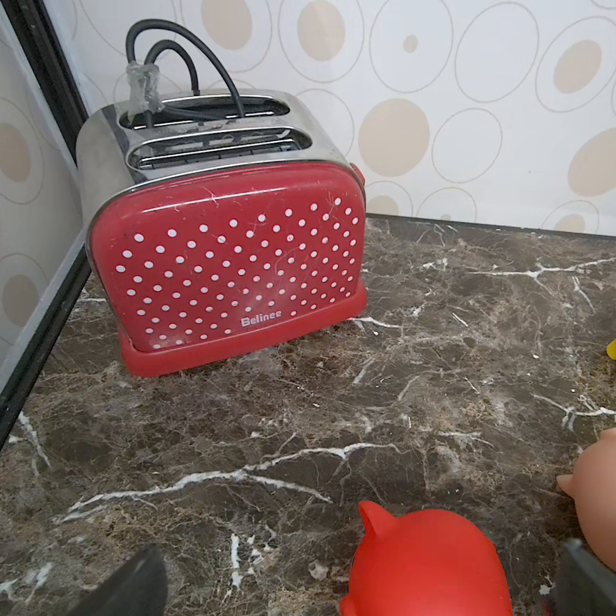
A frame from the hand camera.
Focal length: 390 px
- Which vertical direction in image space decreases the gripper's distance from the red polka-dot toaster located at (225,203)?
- Up.
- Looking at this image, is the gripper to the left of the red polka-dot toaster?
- No.
